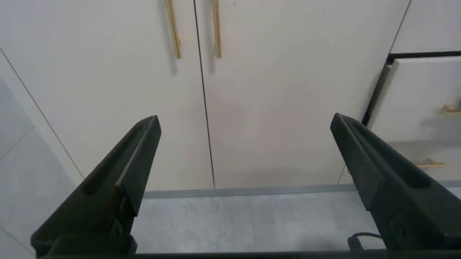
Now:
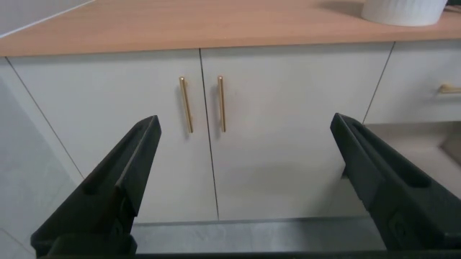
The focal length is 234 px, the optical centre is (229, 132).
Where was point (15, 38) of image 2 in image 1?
out of view
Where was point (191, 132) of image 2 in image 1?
[178, 58]
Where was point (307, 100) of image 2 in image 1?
[321, 16]
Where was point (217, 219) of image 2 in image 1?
[213, 187]
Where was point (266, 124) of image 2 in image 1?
[270, 51]
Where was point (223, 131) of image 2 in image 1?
[218, 57]
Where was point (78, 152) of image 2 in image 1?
[43, 90]
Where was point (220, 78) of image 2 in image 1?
out of view
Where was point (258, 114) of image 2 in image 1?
[261, 36]
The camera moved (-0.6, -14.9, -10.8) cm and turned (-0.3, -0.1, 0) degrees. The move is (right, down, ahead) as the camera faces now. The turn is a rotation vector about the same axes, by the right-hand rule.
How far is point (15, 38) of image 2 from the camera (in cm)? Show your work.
In image 1: out of view, so can't triangulate
Estimated depth ~ 47.1 cm
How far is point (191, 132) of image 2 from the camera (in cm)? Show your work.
In image 1: (178, 58)
Lens distortion: small
Corrected for the turn = (178, 58) rotated by (0.3, 0.1, 0) degrees = (178, 57)
Shift in y = 57 - 132 = -75 px
Pixels from centre = 57 - 132 = -75 px
Depth = (focal length * move down - pixels from centre * move ahead) / shift = (234 * (-14.9) - (-75) * (-10.8)) / (-75) = (-3486.6 - 810) / (-75) = -4296.6 / (-75) = 57.3 cm
